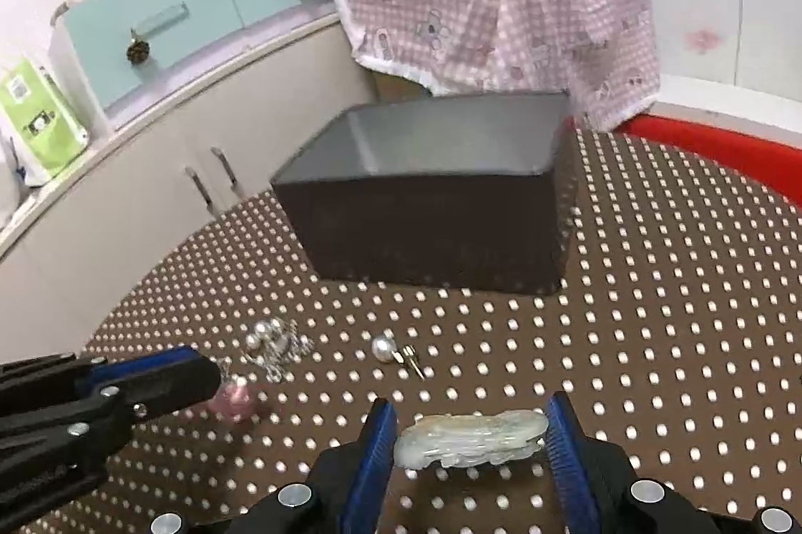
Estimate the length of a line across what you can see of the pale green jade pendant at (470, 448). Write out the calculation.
Actual size: about 1.5 cm
Endpoints: (468, 414), (472, 468)
Apparent size = sqrt((472 - 468)^2 + (468 - 414)^2) = 54 px
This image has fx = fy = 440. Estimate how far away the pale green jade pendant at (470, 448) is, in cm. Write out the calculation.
Distance from the camera = focal length * actual size / apparent size = 440 * 1.5 / 54 = 12.2 cm
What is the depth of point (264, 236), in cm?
30.0
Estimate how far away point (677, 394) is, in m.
0.160
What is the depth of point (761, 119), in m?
0.928
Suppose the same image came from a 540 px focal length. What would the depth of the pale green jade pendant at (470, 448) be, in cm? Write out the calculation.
Distance from the camera = focal length * actual size / apparent size = 540 * 1.5 / 54 = 15.0 cm
